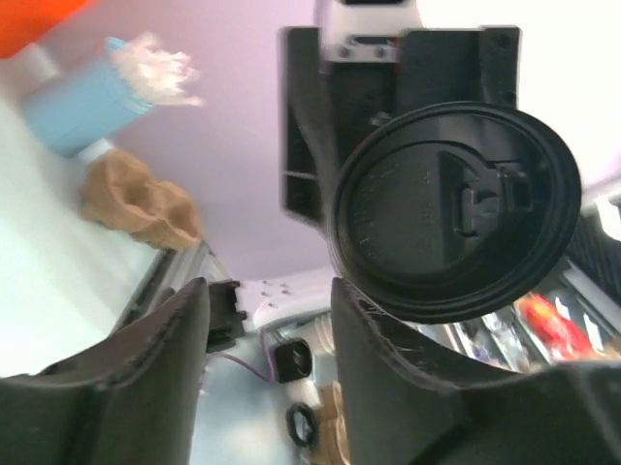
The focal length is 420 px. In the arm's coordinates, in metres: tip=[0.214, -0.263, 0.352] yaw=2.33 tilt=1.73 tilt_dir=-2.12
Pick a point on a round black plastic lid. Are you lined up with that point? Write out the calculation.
Round black plastic lid: at (454, 213)
Where the gripper would land, going straight down: left of the picture
Gap right in the picture ≈ 0.026 m
Gap up in the picture ≈ 0.026 m
Picture right, in the arm's axes = (cos(yaw), sin(yaw)) = (cos(2.33), sin(2.33)) = (-0.688, 0.725)
Picture up, in the arm's axes = (-sin(yaw), cos(yaw)) = (-0.725, -0.688)
Move = gap right · picture right + gap up · picture up = 0.026 · (-0.688, 0.725) + 0.026 · (-0.725, -0.688) = (-0.037, 0.001) m
New position = tip + move = (0.214, -0.263) + (-0.037, 0.001) = (0.177, -0.262) m
Length of the move = √((-0.037)² + 0.001²) = 0.037 m
Lined up (within 0.02 m)? 0.037 ≥ 0.02, so no
